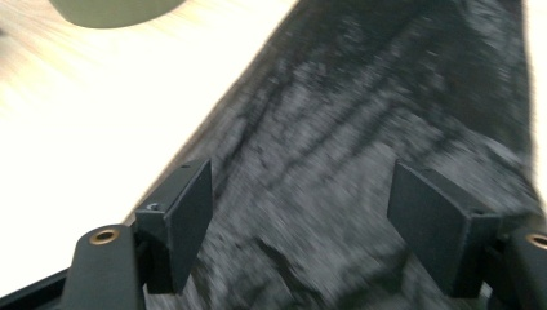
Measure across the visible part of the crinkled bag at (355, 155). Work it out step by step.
Physical size ≈ 23.9 cm
Endpoints: (183, 155), (530, 155)
Size in pixels = 530 - 183 = 347 px
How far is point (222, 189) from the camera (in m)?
0.19
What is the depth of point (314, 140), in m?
0.20
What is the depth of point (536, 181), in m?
0.18
